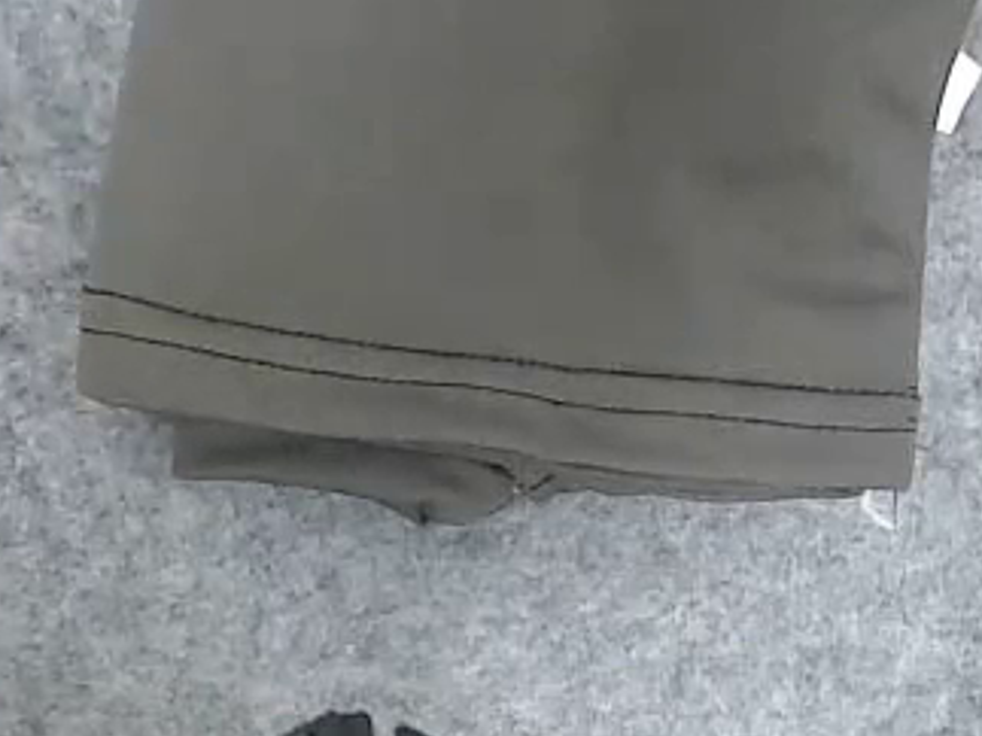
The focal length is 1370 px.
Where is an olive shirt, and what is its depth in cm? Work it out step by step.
Position in the image: (533, 104)
Edges: (110, 162), (928, 162)
Span in pixels = 928 - 110 = 818 px
Physical span: about 14.8 cm
Distance from the camera = focal length * physical span / span in pixels = 1370 * 14.8 / 818 = 24.8 cm
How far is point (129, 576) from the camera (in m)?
0.269
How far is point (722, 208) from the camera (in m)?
0.255
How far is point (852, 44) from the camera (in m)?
0.251
